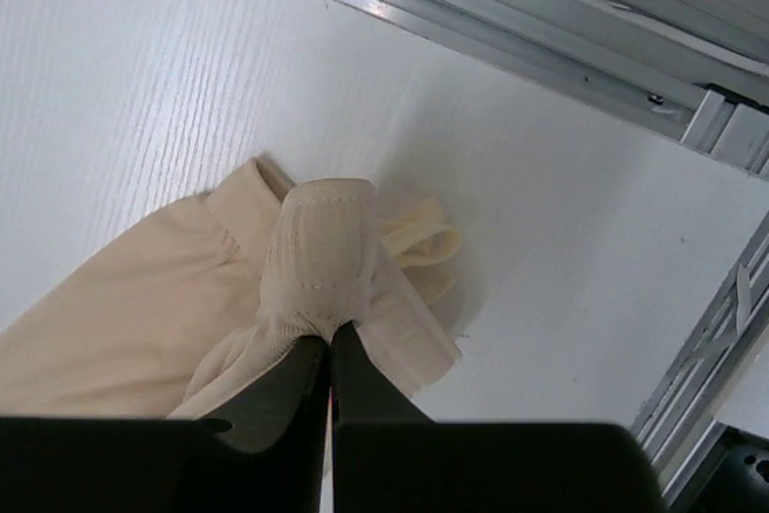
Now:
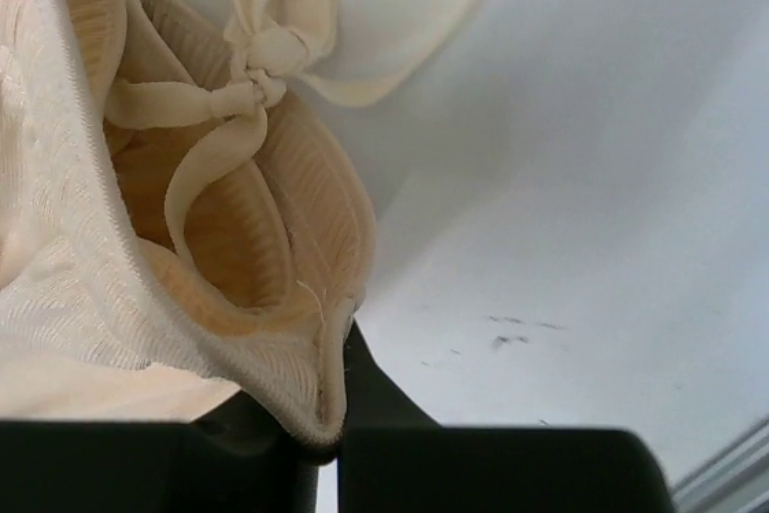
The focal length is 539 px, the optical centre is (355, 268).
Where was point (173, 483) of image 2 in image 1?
on the gripper
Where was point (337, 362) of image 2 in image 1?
on the gripper
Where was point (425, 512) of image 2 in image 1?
on the gripper
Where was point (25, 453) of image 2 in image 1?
on the gripper
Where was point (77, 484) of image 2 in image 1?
on the gripper
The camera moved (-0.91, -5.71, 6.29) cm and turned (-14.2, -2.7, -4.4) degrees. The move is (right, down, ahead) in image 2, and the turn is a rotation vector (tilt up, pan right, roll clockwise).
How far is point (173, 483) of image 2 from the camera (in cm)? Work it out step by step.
Same point in image 1: it moves with the camera, so can't triangulate
Depth ≈ 3.3 cm
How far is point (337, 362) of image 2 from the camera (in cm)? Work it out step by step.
Same point in image 1: it moves with the camera, so can't triangulate
Depth ≈ 10.8 cm
